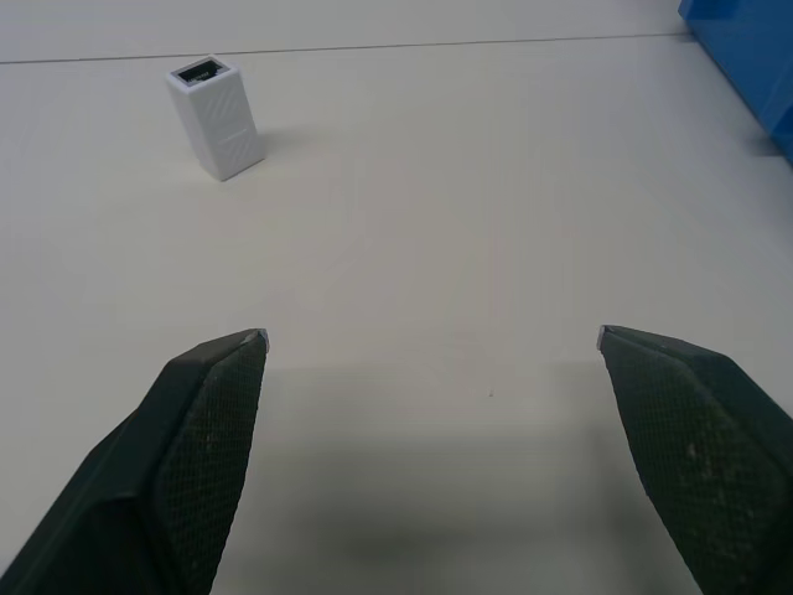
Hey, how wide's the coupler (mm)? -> Looks like 25 millimeters.
